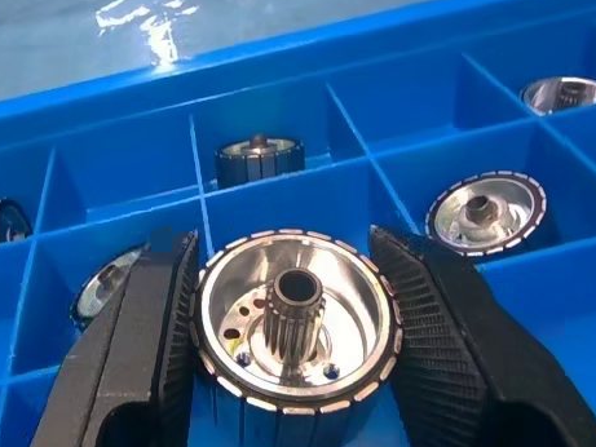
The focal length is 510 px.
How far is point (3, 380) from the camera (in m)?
0.128
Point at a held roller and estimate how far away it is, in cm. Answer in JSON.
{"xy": [294, 319], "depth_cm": 7.7}
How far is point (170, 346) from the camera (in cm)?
6.8
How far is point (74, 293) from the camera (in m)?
0.178
